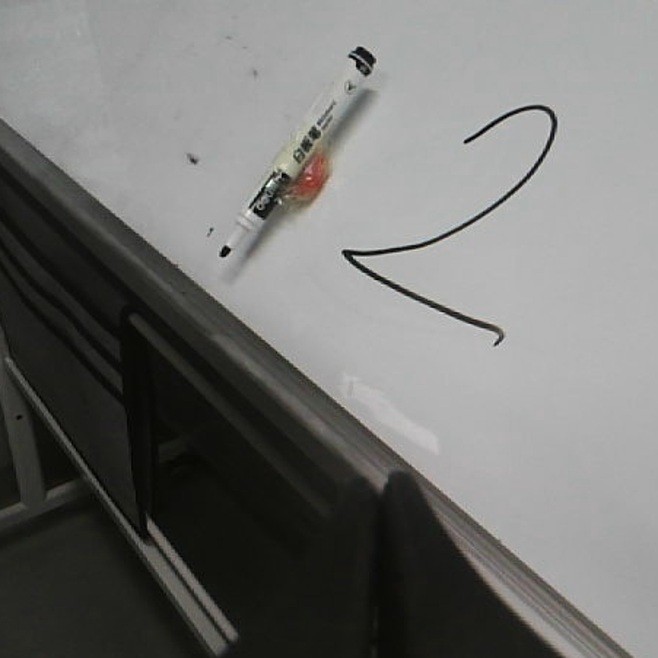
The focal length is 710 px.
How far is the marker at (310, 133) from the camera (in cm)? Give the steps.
Actual size ~ 13.7 cm
Opposite edges: (222, 255), (370, 52)
Size in pixels = sqrt((370 - 222)**2 + (255 - 52)**2) = 251 px
Depth = focal length * actual size / size in pixels = 710 * 13.7 / 251 = 38.8 cm
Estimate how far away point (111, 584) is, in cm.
123.9
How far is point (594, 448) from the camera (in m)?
0.281
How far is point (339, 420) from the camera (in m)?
0.338
